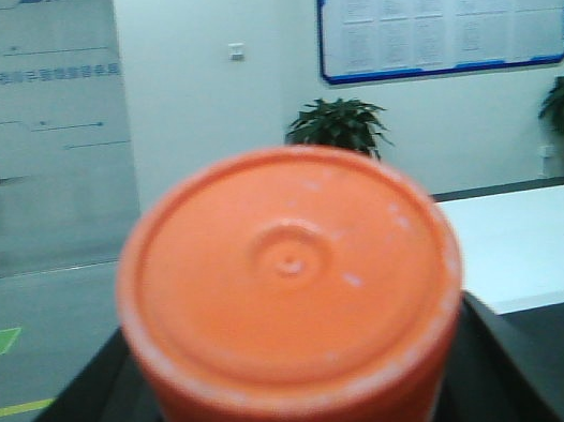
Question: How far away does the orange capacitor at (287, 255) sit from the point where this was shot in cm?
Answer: 8.2cm

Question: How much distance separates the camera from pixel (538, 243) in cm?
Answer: 103.4cm

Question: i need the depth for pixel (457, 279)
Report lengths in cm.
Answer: 7.7cm

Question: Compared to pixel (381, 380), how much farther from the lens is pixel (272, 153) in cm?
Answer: 2.6cm

